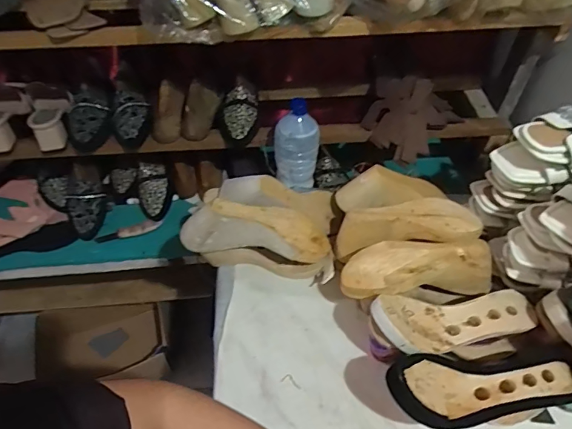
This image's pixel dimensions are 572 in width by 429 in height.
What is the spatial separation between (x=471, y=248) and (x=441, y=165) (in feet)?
1.923

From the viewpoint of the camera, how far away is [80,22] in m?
0.635

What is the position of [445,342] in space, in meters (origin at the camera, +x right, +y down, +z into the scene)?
(0.211, 0.170, 0.567)

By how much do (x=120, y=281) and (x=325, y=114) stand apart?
0.772m

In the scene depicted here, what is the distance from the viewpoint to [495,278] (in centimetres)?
68.9

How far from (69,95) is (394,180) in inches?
25.34

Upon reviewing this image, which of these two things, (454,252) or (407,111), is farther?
(407,111)

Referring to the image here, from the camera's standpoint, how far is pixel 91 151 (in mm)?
805

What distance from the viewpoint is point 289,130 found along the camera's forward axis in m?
0.803

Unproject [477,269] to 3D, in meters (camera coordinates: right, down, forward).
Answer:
(0.282, 0.081, 0.631)

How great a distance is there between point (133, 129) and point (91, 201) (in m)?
0.225

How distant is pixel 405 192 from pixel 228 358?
1.228 ft

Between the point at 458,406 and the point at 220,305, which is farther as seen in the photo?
the point at 220,305

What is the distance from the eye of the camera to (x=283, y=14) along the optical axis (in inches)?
25.59

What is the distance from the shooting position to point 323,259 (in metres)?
0.697

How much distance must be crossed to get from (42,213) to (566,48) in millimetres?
1128

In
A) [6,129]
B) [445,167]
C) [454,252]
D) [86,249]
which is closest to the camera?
[454,252]

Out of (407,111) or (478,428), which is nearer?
(478,428)

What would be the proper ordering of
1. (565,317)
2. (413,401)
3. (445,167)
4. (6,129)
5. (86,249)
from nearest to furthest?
(413,401), (565,317), (6,129), (86,249), (445,167)

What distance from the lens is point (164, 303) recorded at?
1375 millimetres

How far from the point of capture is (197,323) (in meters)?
1.398

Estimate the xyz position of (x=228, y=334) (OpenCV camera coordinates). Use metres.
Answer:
(-0.088, 0.182, 0.650)

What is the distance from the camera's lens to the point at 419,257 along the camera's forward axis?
61.9 centimetres
